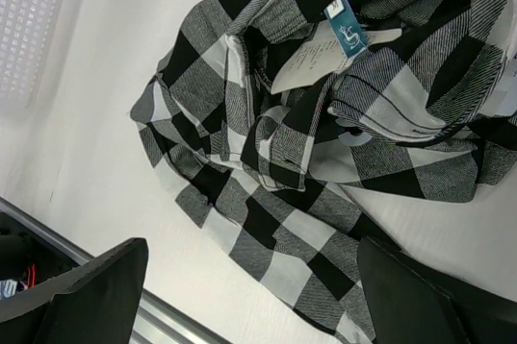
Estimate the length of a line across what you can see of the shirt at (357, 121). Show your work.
Real size ≈ 24.9 cm
Endpoints: (187, 16), (474, 193)
Apparent size = √((474 - 187)² + (193 - 16)²) = 337 px
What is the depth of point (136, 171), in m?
0.439
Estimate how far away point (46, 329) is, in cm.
7.6
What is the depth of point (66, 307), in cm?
8.5
